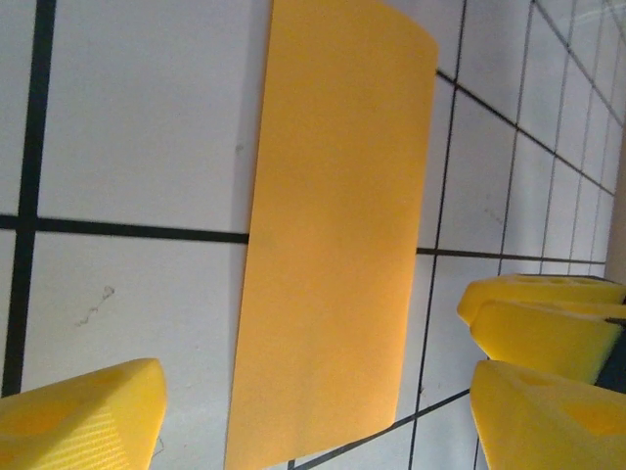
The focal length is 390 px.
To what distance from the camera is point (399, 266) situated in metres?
0.21

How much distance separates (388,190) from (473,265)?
11.3 cm

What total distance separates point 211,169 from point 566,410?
112 mm

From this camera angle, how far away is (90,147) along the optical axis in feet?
0.34

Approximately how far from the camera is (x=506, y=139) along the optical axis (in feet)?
0.93

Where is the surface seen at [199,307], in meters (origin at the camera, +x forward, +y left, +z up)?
(0.130, 0.038, -0.024)

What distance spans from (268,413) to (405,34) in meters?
0.19

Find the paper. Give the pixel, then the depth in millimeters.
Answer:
[333, 246], 170 millimeters

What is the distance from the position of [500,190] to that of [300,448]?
22.6 centimetres

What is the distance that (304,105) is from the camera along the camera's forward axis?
0.15 m

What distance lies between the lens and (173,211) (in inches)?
4.75

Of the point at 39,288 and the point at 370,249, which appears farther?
the point at 370,249

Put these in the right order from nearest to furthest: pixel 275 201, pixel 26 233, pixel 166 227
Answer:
pixel 26 233
pixel 166 227
pixel 275 201

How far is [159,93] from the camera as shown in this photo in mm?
114

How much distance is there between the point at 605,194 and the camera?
20.69 inches

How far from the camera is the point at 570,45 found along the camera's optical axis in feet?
1.20

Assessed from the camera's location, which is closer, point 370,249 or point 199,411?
point 199,411

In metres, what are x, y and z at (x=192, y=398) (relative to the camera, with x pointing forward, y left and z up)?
(0.131, 0.041, -0.055)
